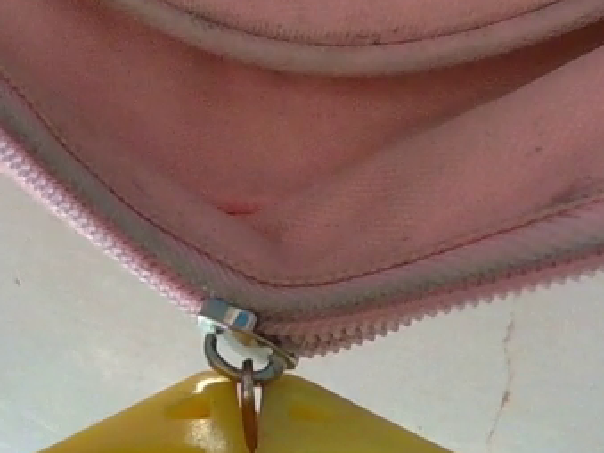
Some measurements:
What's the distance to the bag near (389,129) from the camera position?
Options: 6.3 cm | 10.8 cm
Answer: 10.8 cm
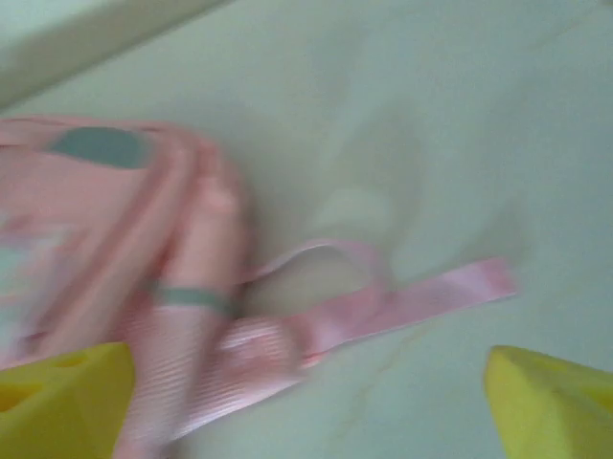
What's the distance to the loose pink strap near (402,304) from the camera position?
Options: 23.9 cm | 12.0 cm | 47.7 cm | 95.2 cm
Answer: 23.9 cm
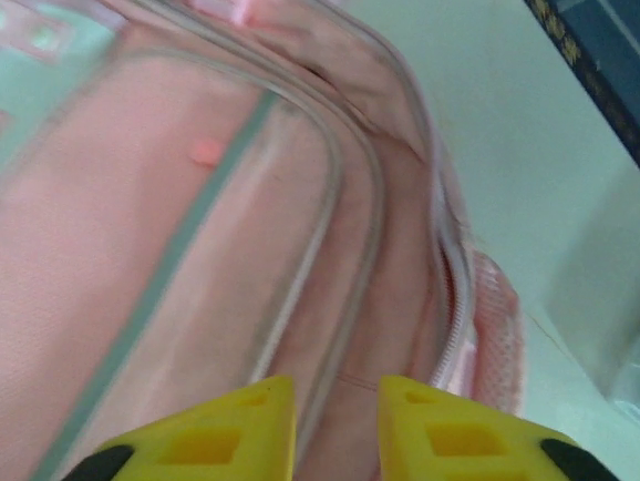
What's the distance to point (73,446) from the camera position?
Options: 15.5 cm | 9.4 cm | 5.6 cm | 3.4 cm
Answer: 15.5 cm
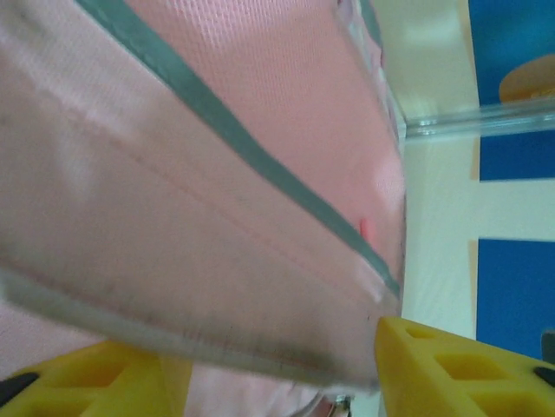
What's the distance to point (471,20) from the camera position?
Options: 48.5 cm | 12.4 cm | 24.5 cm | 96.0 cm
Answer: 48.5 cm
